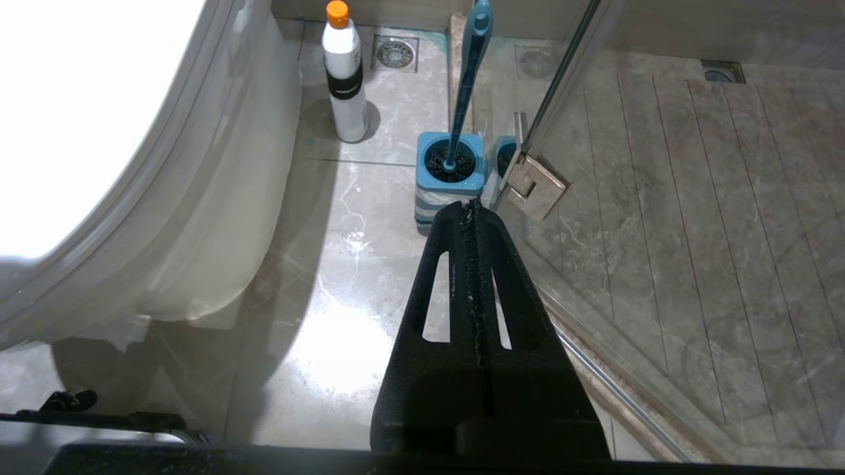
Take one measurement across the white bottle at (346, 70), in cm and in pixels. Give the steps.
Real size ≈ 5.9 cm
Endpoints: (326, 72), (363, 69)
Size in pixels = √((363 − 326)² + (72 − 69)²) = 37 px
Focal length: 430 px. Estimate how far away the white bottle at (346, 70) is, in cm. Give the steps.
Distance from the camera = focal length × real size / size in pixels = 430 × 5.9 / 37 = 68.6 cm
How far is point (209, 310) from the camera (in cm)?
68.1
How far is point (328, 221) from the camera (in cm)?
76.8
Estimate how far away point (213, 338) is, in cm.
68.7
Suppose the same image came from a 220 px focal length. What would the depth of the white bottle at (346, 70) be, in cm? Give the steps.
Distance from the camera = focal length × real size / size in pixels = 220 × 5.9 / 37 = 35.1 cm
